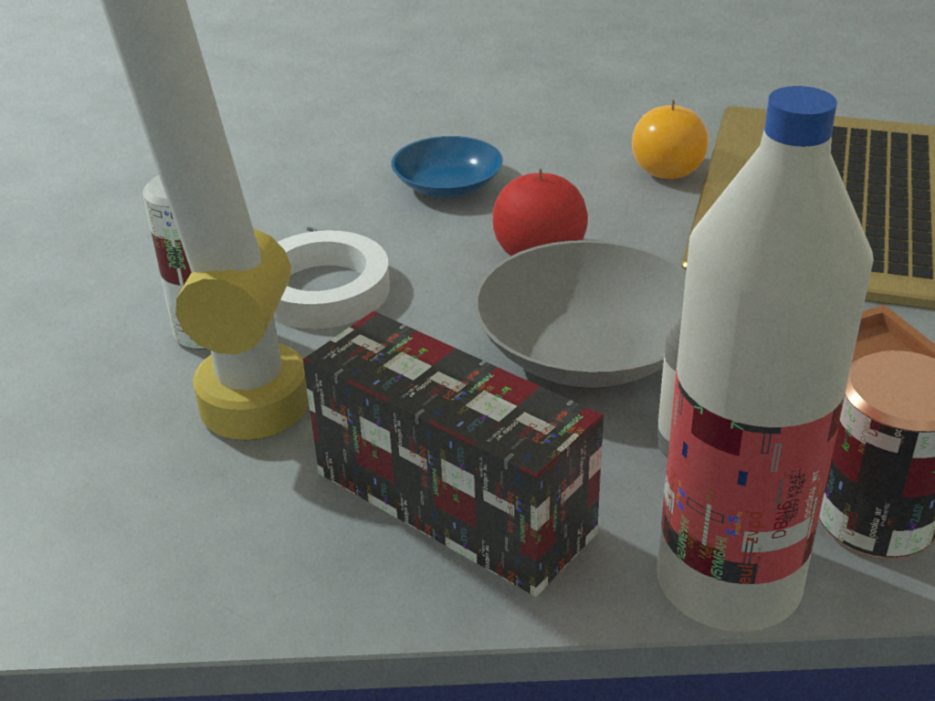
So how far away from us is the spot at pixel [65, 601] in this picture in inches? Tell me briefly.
Estimated at 28.0 inches.
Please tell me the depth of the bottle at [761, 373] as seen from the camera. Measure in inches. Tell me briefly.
Roughly 22.4 inches from the viewpoint.
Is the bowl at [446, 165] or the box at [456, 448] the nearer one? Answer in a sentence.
The box is the nearer one.
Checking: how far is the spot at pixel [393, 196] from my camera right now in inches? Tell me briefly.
Roughly 43.5 inches.
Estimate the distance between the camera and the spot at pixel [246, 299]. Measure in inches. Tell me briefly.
29.8 inches from the camera.
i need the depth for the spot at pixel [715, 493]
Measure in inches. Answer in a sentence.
The spot at pixel [715, 493] sits about 24.6 inches away.
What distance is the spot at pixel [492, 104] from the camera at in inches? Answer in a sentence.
I'd estimate 49.6 inches.
